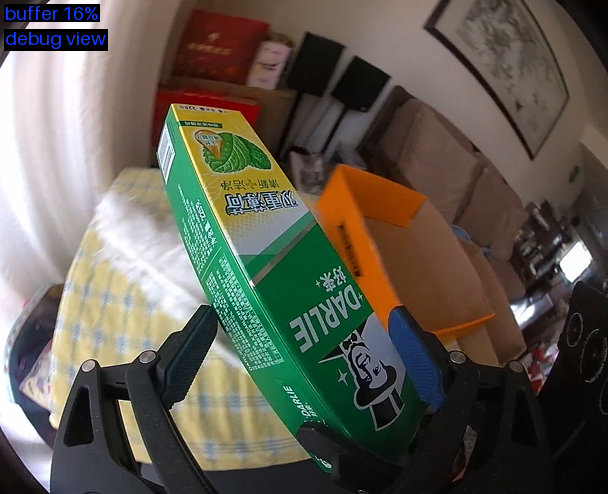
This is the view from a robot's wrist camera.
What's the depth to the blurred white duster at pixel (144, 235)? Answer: Along the camera's viewing axis, the blurred white duster at pixel (144, 235) is 17.9 centimetres out.
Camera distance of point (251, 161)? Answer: The estimated depth of point (251, 161) from the camera is 11.9 centimetres.
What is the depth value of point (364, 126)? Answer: The camera is separated from point (364, 126) by 107.9 centimetres.
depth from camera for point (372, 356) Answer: The estimated depth of point (372, 356) from the camera is 9.0 centimetres.
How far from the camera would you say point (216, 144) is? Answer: The z-distance from the camera to point (216, 144) is 11.3 centimetres.
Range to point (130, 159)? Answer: The depth at point (130, 159) is 40.7 centimetres.
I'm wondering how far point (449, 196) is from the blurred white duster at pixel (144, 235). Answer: Measured in 3D, the distance from the blurred white duster at pixel (144, 235) to point (449, 196) is 126.0 centimetres.
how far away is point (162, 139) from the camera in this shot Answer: The distance from the camera to point (162, 139) is 12.6 centimetres.
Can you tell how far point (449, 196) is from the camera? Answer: From the look of it, point (449, 196) is 102.2 centimetres from the camera.
